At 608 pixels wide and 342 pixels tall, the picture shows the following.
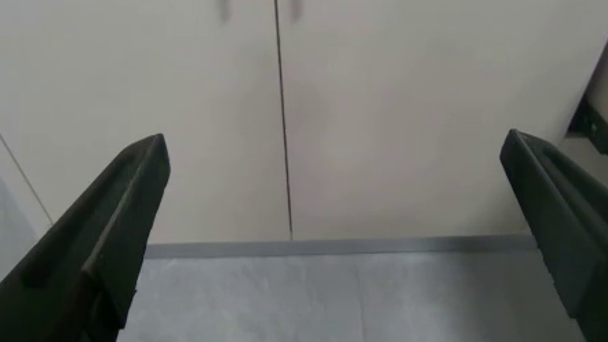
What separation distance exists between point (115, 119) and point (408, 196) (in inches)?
17.67

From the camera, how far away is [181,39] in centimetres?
52.3

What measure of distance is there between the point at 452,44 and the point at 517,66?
0.094 m

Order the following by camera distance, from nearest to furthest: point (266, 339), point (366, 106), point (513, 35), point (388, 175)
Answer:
point (513, 35), point (366, 106), point (388, 175), point (266, 339)

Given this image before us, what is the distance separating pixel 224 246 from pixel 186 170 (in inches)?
10.15

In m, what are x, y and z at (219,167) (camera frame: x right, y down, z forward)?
(-0.124, -0.005, 0.666)

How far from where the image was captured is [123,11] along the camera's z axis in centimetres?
49.8

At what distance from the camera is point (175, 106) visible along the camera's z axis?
0.587 m

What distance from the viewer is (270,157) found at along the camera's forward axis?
659mm

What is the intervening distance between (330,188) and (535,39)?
345 mm

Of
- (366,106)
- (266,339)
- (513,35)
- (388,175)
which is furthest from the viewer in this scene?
(266,339)

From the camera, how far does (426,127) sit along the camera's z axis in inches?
24.71

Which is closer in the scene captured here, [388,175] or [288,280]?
[388,175]

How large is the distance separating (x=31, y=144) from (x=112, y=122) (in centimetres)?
12.3

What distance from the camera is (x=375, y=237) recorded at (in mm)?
801

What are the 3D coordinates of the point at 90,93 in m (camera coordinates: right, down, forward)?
(-0.268, -0.098, 0.565)

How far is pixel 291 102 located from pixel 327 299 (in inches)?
16.06

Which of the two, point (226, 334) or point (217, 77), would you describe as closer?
point (217, 77)

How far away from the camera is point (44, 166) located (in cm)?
64.4

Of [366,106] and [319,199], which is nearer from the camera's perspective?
[366,106]

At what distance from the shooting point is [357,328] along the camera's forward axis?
79.3 centimetres

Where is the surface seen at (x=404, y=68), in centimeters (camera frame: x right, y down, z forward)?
(12.4, -12.7, 56.1)

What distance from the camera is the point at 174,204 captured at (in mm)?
714
